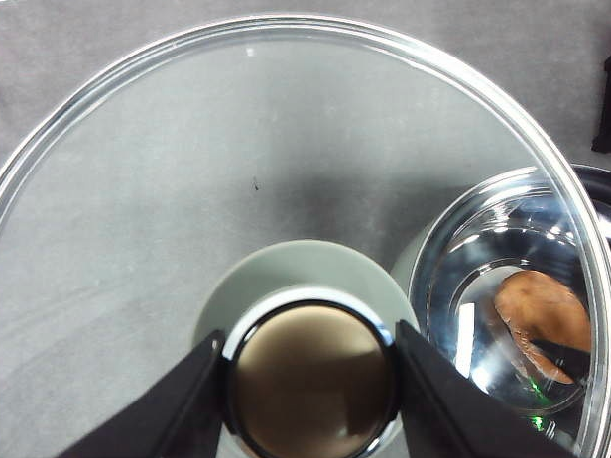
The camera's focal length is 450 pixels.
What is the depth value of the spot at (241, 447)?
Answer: About 10.9 cm from the camera.
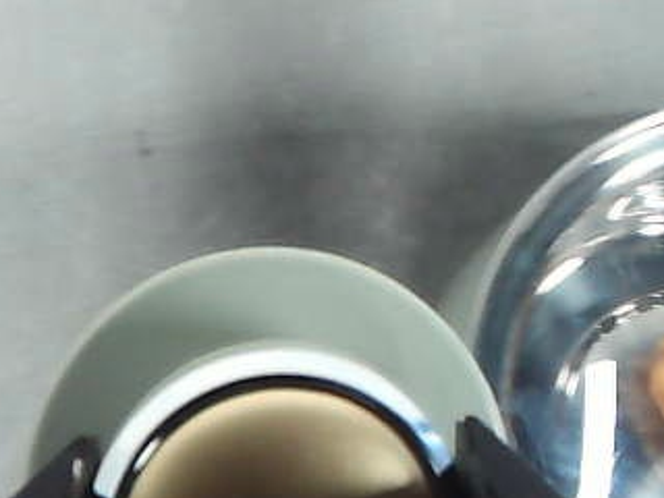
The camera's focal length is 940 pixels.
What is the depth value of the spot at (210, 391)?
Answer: About 10.7 cm from the camera.
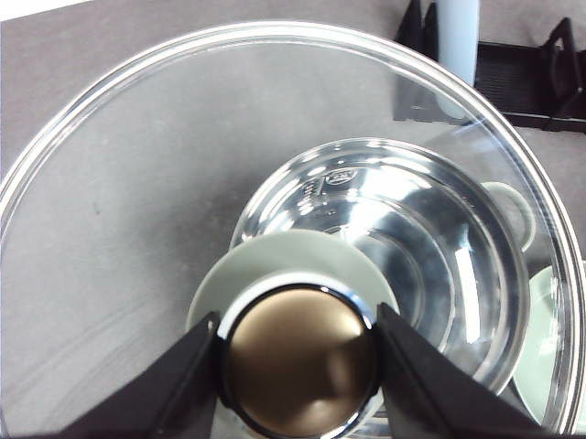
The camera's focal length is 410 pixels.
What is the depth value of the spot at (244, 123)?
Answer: About 51.4 cm from the camera.
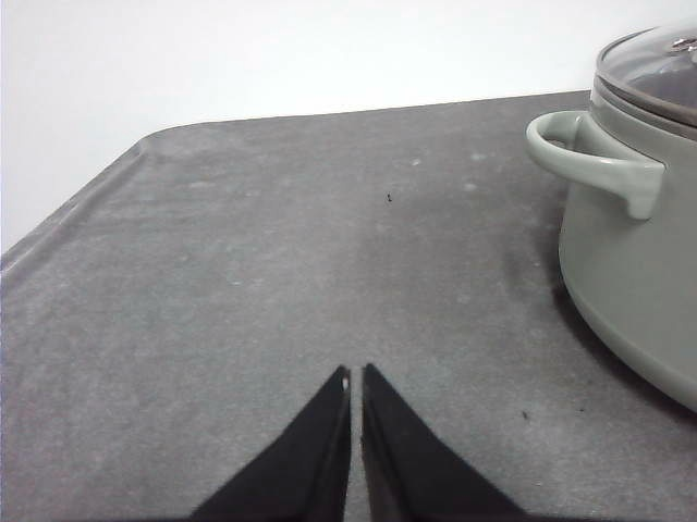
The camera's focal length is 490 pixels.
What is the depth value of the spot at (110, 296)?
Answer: About 37.6 cm from the camera.
